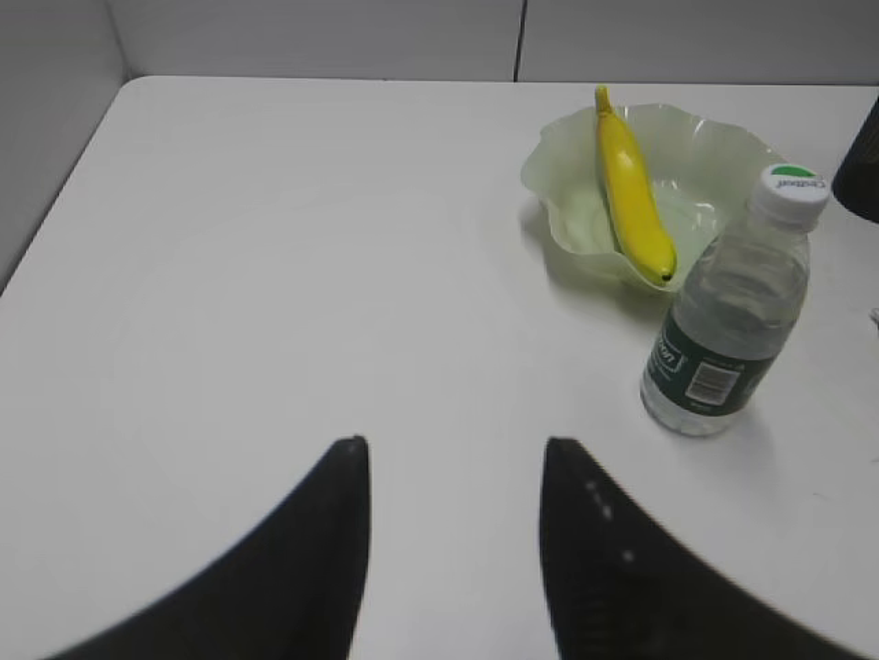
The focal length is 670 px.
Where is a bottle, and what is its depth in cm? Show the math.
Position in the image: (734, 312)
Endpoints: (669, 428), (812, 173)
Size in pixels = √((812 − 669)² + (428 − 173)²) = 292 px
Real size ≈ 16.4 cm
Distance from the camera = focal length × real size / size in pixels = 670 × 16.4 / 292 = 37.6 cm
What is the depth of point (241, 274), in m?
0.494
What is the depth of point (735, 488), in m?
0.387
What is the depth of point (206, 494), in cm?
37.4
